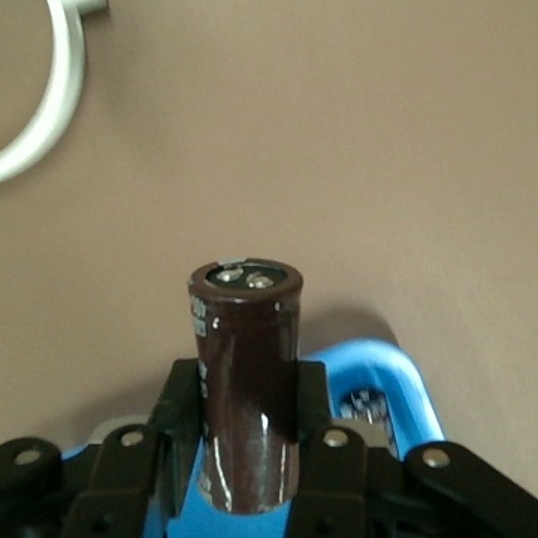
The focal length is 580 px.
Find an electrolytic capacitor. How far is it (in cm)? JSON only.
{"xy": [245, 392], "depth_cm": 14.2}
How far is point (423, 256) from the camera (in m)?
0.366
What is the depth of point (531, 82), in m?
0.351
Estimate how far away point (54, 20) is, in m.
0.315
